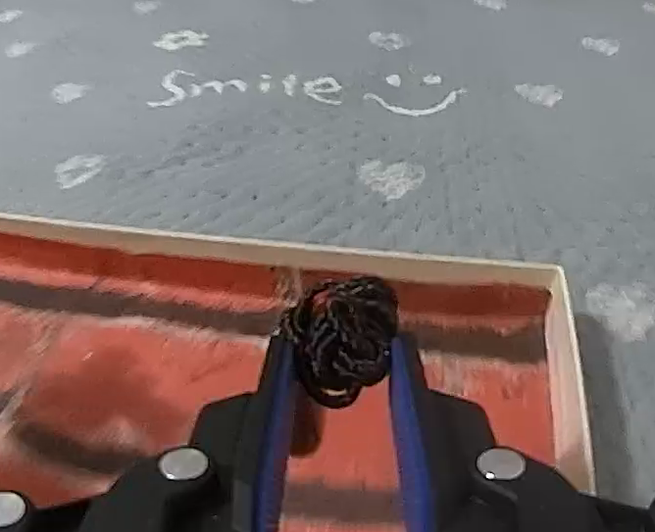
distance from the surface at 263,449 to the surface at 20,325 is roughly 9 inches
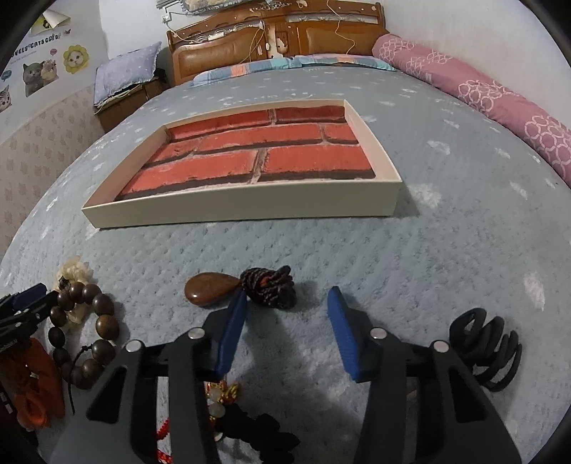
distance from the surface at 110,292 to the surface at 311,279 is roughly 7 inches
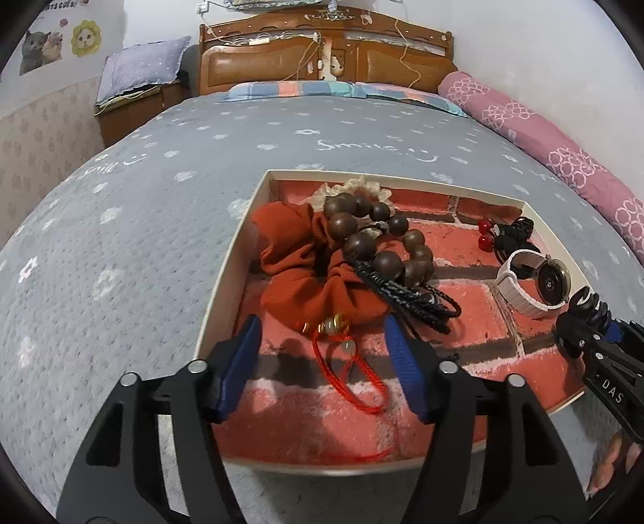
distance from the surface at 191,71 to the surface at 491,120 is roughly 72 inches
